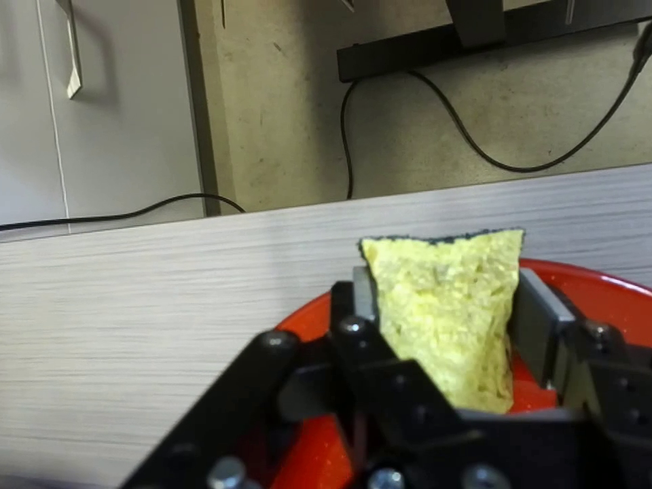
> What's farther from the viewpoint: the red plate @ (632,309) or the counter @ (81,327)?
The counter.
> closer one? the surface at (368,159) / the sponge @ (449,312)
The sponge @ (449,312).
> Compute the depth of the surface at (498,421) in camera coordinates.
Approx. 96 mm.
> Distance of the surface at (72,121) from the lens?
Approx. 875 mm.
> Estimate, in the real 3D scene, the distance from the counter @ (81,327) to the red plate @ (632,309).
Approx. 254 mm.
